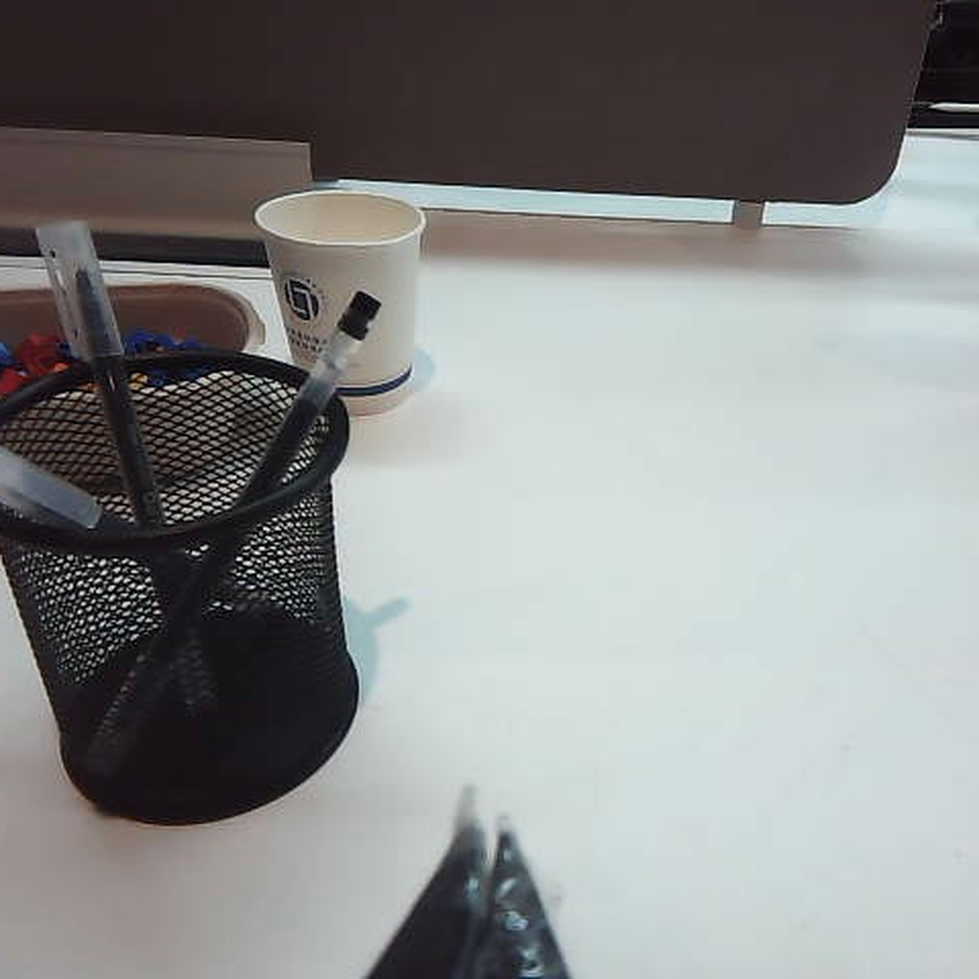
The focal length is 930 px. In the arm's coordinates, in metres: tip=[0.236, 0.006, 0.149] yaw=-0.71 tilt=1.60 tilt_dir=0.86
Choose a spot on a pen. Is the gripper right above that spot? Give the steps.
Pen: at (292, 433)
Where the gripper would land: below the image
Error right in the image ≈ -0.065 m
Error up in the image ≈ 0.147 m
Image right, in the arm's axes = (cos(yaw), sin(yaw)) = (cos(-0.71), sin(-0.71)) = (0.758, -0.652)
Image up, in the arm's axes = (-sin(yaw), cos(yaw)) = (0.652, 0.758)
Move = error right × image right + error up × image up = -0.065 × (0.758, -0.652) + 0.147 × (0.652, 0.758) = (0.047, 0.154) m
Goal = tip + move = (0.236, 0.006) + (0.047, 0.154) = (0.283, 0.160) m
Distance to move = √(0.047² + 0.154²) = 0.161 m
Lined up (within 0.02 m)? 0.161 ≥ 0.02, so no
